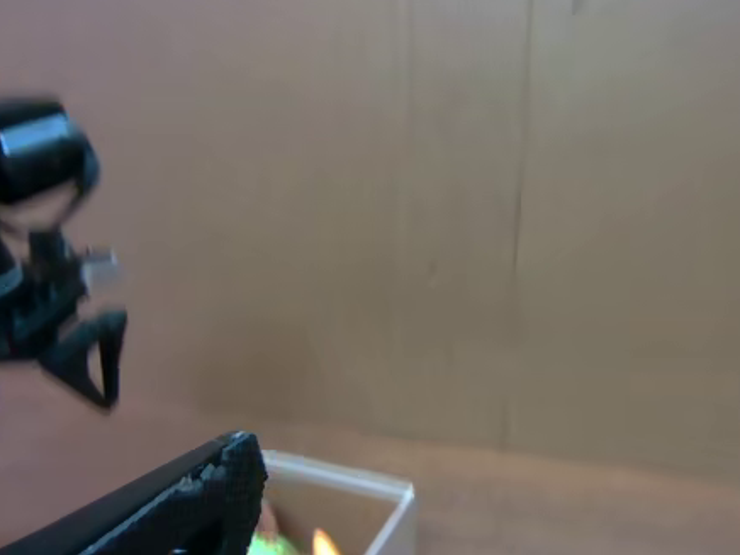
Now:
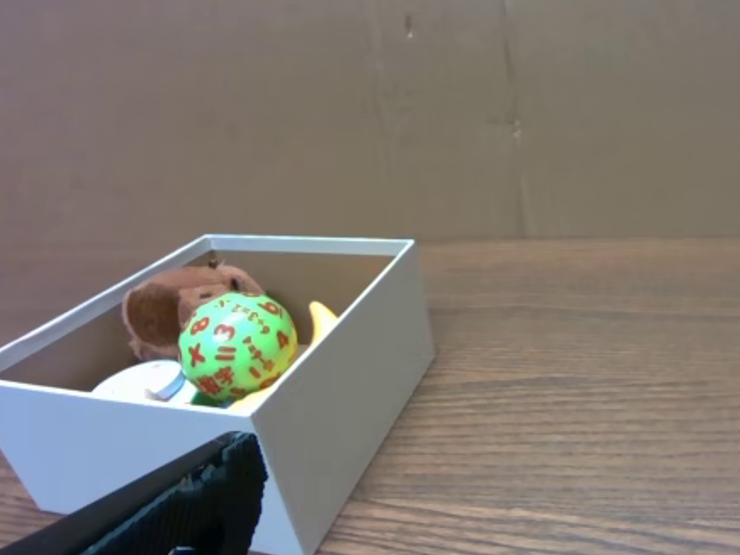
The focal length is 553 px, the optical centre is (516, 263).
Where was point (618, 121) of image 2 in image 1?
[600, 366]
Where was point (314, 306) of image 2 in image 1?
[318, 539]
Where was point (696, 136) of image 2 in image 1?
[666, 387]
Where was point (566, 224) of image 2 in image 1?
[545, 444]
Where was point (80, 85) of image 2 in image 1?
[134, 265]
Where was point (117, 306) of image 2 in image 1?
hidden
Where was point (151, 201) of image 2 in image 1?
[169, 368]
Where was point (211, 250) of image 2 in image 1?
hidden
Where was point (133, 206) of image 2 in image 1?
[150, 370]
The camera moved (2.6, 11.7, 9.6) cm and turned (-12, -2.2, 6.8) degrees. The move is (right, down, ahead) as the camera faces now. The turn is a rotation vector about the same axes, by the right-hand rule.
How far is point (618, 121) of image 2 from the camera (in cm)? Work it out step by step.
Match in image 1: (600, 366)
Lens distortion: small
Corrected for the turn = (600, 366) rotated by (12, 2.2, -6.8) degrees = (625, 238)
Shift in y = 238 - 121 = 117 px
Pixels from centre = 238 - 263 = -25 px
Depth = (focal length × move down - pixels from centre × move ahead) / shift = (553 × 11.7 - (-25) × 9.6) / 117 = (6470.1 - (-240)) / 117 = 6710.1 / 117 = 57.4 cm
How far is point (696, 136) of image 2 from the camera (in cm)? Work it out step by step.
Match in image 1: (666, 387)
Lens distortion: small
Corrected for the turn = (666, 387) rotated by (12, 2.2, -6.8) degrees = (692, 251)
Shift in y = 251 - 136 = 115 px
Pixels from centre = 251 - 263 = -12 px
Depth = (focal length × move down - pixels from centre × move ahead) / shift = (553 × 11.7 - (-12) × 9.6) / 115 = (6470.1 - (-115.2)) / 115 = 6585.3 / 115 = 57.3 cm
